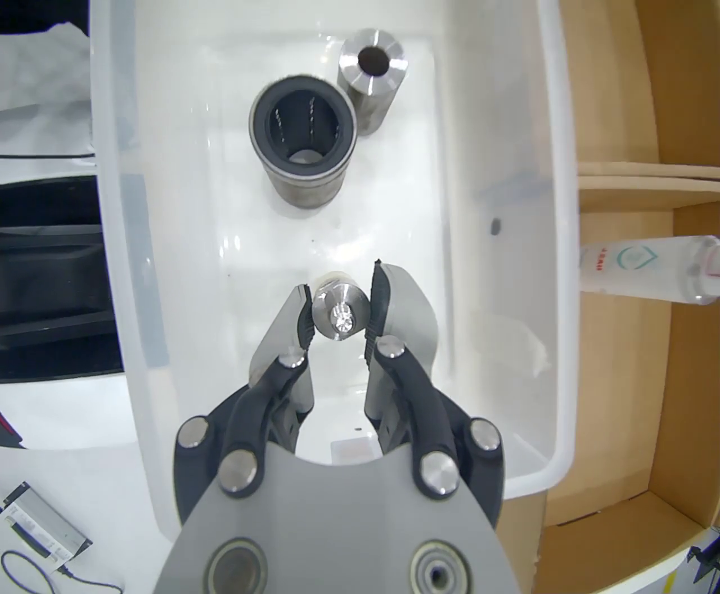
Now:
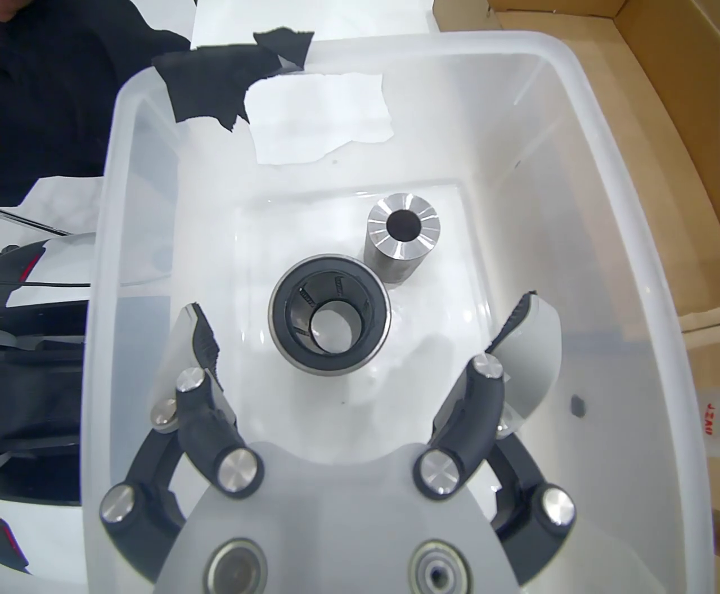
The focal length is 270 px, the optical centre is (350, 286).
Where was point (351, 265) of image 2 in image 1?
[324, 85]
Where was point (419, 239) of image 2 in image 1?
[387, 78]
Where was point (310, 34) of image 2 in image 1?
out of view
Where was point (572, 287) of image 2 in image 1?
[507, 126]
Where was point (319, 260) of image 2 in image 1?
[295, 78]
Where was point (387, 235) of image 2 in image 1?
[357, 68]
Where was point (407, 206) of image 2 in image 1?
[376, 41]
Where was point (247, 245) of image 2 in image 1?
[215, 87]
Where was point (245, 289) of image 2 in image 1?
[217, 134]
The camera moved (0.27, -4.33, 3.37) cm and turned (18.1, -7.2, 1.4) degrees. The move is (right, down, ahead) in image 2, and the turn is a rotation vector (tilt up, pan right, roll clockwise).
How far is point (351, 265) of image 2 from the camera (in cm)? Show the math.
In image 1: (324, 85)
Lens distortion: small
Corrected for the turn = (324, 85) rotated by (-18.1, 7.2, -1.4) degrees = (356, 196)
Parallax in y = 196 - 265 = -69 px
Pixels from centre = 196 - 286 = -90 px
Depth = (focal length × move down - pixels from centre × move ahead) / parallax = (270 × (-4.33) - (-90) × 3.37) / (-69) = (-1169.1 - (-303.3)) / (-69) = -865.8 / (-69) = 12.5 cm
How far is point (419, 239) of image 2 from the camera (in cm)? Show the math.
In image 1: (387, 78)
Lens distortion: too large to triangulate
Estimated depth ≈ 13.7 cm
